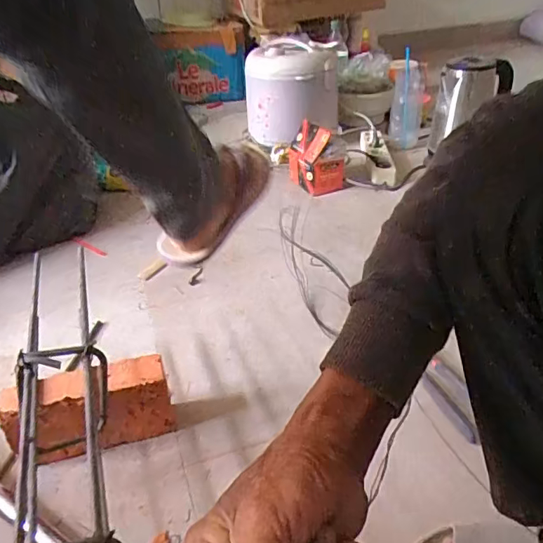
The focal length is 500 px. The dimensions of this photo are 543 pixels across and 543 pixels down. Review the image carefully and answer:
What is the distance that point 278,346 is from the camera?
30.57 inches

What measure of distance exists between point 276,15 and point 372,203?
0.836 m

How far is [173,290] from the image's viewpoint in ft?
2.955

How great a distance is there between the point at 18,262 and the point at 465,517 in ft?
2.897

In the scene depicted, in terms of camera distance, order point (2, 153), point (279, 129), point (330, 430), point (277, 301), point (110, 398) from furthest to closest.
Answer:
point (279, 129), point (2, 153), point (277, 301), point (110, 398), point (330, 430)

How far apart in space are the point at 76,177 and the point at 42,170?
62 millimetres

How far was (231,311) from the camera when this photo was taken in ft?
2.796

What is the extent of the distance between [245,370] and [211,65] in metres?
1.284

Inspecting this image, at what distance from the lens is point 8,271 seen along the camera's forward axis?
0.949 meters

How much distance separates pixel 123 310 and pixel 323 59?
0.845 m

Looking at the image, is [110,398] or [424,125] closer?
[110,398]

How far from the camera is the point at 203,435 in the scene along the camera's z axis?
0.650m

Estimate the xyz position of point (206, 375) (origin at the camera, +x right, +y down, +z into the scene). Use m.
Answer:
(-0.094, 0.150, 0.724)

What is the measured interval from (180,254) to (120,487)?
0.287 m

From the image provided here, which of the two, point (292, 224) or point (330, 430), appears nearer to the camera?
point (330, 430)

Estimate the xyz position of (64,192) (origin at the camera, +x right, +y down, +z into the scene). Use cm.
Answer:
(-41.9, -15.9, 101.4)

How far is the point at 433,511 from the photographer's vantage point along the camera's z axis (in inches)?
22.11

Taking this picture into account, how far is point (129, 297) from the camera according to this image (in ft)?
2.923

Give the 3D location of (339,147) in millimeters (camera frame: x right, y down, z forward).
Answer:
(158, -287, 1163)

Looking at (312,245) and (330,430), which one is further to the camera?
(312,245)

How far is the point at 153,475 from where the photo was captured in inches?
23.71

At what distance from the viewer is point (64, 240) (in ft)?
3.397

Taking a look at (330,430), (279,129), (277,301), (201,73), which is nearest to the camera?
(330,430)
